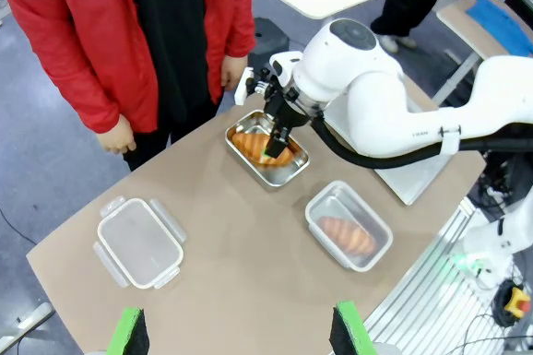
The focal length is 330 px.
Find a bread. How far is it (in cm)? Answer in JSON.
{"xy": [251, 144], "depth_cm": 75.9}
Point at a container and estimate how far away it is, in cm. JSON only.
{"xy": [337, 201], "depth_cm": 76.4}
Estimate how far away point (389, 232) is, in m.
0.69
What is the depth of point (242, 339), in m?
0.66
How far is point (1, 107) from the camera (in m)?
1.78
